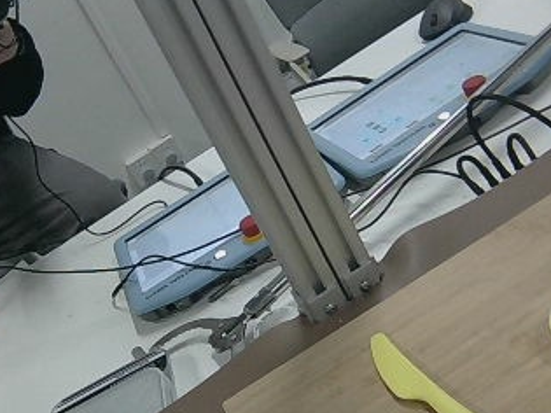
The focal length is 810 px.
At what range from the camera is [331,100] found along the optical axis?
1.253 m

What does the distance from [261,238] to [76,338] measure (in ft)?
0.921

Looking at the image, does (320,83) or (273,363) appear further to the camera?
(320,83)

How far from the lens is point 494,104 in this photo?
93.3cm

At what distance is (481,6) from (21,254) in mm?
842

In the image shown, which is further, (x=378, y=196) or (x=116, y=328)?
(x=116, y=328)

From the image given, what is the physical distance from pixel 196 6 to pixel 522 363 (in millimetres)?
302

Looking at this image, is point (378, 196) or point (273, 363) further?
point (378, 196)

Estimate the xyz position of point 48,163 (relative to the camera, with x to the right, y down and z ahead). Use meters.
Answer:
(-0.401, -0.076, 1.418)

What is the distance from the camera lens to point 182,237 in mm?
1040

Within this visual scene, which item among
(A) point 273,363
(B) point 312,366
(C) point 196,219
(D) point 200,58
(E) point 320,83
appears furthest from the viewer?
(E) point 320,83

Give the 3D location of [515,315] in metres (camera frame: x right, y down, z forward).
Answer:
(0.155, 0.071, 0.534)

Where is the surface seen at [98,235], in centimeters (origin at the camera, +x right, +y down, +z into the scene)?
(-27.4, 4.5, 124.8)

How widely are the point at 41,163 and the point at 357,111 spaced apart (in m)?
0.604

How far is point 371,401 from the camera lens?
52.6 centimetres

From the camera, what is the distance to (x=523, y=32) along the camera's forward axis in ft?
3.807

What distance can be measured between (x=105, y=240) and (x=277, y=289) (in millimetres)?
444

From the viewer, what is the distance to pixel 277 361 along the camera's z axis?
623mm

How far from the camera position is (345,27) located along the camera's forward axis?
80.55 inches

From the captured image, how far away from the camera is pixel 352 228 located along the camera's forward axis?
2.041 feet

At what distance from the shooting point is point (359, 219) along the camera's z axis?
0.884 meters

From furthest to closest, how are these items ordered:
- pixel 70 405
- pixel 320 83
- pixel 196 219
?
pixel 320 83, pixel 196 219, pixel 70 405

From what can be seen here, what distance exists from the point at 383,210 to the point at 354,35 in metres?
1.250
